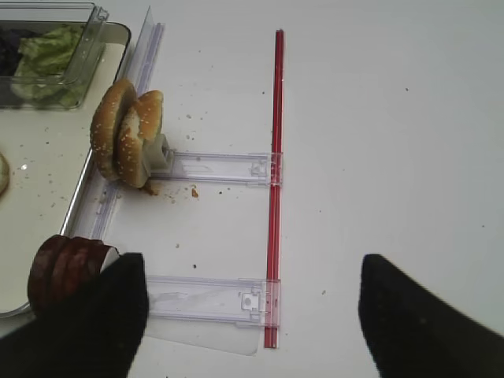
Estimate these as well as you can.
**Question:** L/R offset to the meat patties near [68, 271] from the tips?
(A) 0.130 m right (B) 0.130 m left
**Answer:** B

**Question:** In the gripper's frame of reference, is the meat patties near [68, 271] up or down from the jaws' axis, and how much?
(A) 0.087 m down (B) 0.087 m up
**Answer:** A

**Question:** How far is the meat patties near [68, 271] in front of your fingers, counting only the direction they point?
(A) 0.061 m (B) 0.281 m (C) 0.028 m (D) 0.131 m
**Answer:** D

